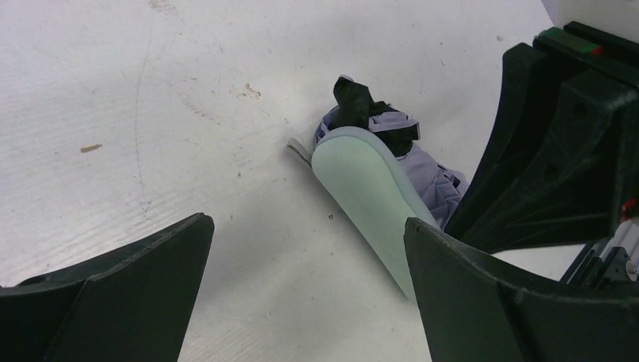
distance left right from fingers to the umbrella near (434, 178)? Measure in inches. Probably 3.7 inches to the right.
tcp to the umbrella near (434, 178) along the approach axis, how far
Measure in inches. 3.3 inches along the approach axis.
